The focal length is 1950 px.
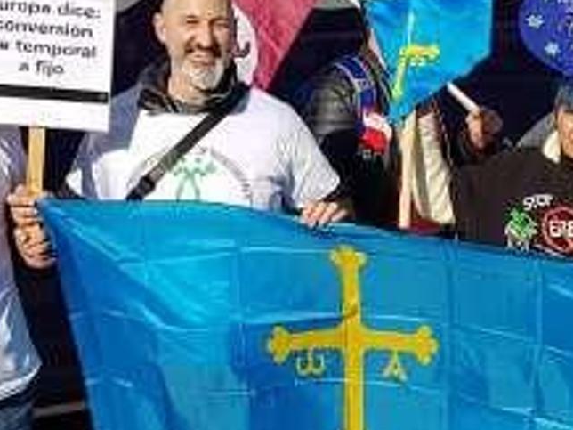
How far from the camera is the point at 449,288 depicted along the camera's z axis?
442 centimetres

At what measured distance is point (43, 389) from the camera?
20.1ft

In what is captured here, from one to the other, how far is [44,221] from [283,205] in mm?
565

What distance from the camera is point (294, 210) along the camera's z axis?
180 inches

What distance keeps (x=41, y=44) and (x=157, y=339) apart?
2.38 ft

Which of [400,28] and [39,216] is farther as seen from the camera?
[400,28]

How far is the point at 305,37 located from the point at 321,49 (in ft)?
0.22

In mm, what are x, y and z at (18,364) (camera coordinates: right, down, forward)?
(-606, 338, 4429)

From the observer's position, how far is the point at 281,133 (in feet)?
14.7

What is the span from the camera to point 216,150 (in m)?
4.41

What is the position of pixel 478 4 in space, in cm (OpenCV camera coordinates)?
(50, -55, 507)

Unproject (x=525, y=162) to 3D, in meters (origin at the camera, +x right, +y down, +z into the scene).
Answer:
(0.59, -0.13, 4.79)

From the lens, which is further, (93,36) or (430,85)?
(430,85)

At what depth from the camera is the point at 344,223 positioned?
14.6 ft

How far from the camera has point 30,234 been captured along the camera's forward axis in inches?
173

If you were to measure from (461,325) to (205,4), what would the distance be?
927 mm

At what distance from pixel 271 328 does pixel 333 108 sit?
1.16 meters

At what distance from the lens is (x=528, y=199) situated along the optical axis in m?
4.72

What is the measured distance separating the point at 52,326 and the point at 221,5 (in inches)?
76.2

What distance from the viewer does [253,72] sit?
5.64 m
